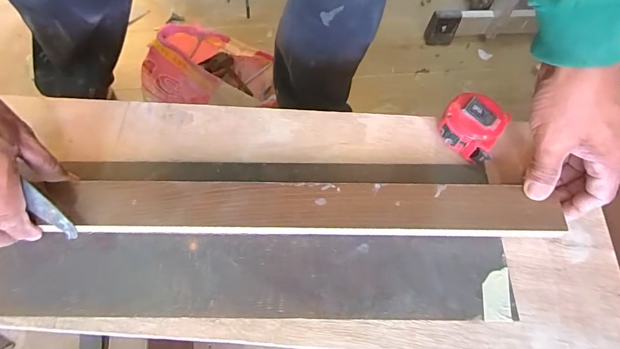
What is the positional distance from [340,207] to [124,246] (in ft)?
0.72

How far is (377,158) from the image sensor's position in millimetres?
394

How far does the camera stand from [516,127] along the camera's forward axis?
0.40m

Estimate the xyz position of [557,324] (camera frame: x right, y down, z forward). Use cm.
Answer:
(22.7, 13.7, 32.3)

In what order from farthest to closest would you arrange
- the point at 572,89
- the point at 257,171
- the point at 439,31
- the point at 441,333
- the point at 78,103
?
1. the point at 439,31
2. the point at 78,103
3. the point at 257,171
4. the point at 441,333
5. the point at 572,89

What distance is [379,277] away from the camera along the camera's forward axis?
338mm

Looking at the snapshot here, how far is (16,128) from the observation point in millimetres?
323

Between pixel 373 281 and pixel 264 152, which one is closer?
pixel 373 281

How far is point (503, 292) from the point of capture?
33.1 centimetres

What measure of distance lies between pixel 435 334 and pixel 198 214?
0.812 ft

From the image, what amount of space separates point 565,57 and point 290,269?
296 millimetres

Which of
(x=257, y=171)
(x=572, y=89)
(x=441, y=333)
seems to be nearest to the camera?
(x=572, y=89)

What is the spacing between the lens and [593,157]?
0.30 metres

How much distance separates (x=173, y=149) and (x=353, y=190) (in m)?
0.21

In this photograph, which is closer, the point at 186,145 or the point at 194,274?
the point at 194,274

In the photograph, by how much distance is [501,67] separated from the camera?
96.8cm

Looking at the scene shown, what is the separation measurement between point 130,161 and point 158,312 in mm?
169

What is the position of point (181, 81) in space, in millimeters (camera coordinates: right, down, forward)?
(-270, -196, 742)

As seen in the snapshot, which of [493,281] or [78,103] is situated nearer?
[493,281]

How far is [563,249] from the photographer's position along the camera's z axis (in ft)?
1.15

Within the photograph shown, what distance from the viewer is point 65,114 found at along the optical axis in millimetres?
419

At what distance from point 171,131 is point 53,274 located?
0.18 metres

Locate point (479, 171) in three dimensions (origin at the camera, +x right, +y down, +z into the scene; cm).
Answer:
(18.5, -0.3, 38.5)
